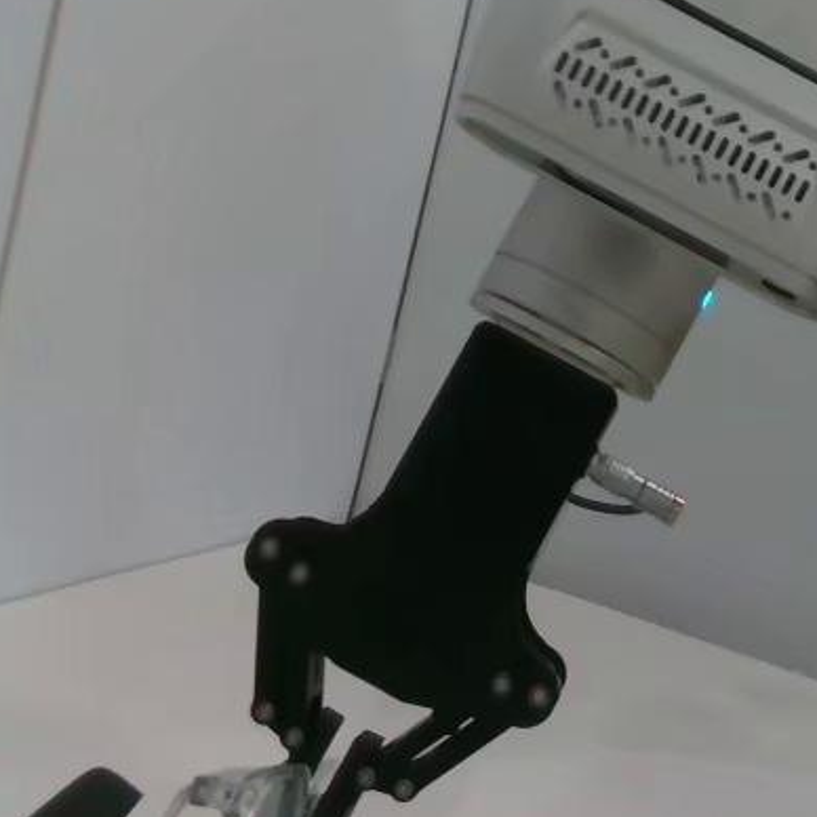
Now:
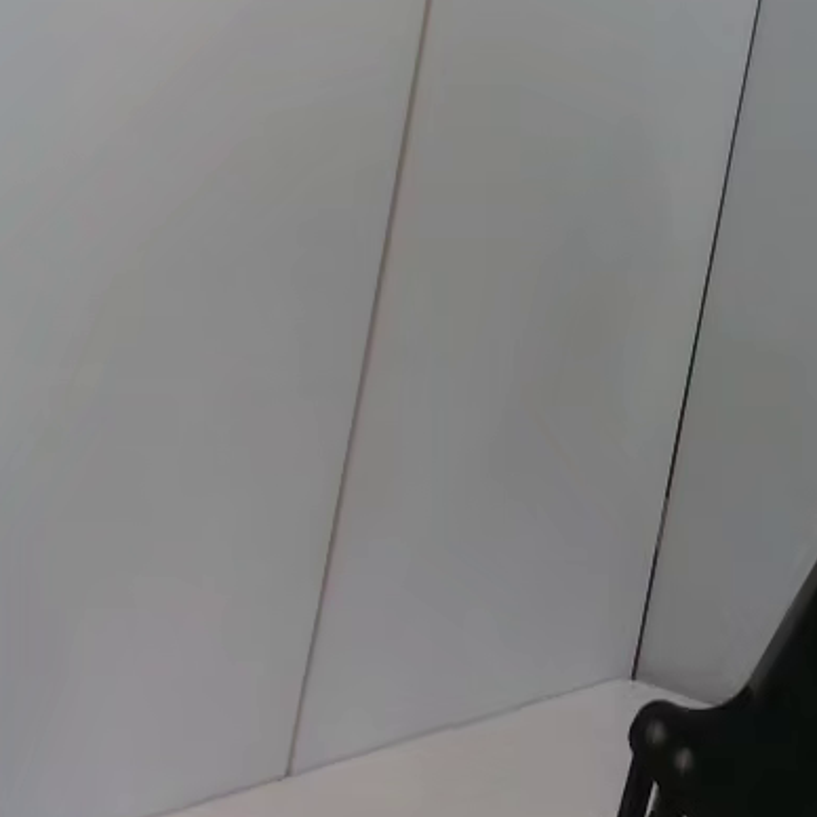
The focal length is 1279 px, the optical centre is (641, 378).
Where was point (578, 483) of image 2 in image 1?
[294, 304]
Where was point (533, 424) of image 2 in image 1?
[243, 234]
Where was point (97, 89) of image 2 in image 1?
out of view
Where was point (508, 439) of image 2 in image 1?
[212, 249]
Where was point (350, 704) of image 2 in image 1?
[12, 538]
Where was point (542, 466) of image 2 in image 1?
[252, 283]
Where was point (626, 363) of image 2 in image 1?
[354, 175]
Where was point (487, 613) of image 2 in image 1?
[183, 442]
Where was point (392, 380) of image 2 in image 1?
[65, 167]
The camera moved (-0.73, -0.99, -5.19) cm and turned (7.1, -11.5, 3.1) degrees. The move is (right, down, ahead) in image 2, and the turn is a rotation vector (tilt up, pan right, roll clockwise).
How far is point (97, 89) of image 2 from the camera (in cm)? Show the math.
Match in image 1: out of view, so can't triangulate
Depth ≈ 50.2 cm
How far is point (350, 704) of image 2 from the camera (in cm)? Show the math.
Match in image 1: (12, 538)
Lens distortion: too large to triangulate
Depth ≈ 72.2 cm
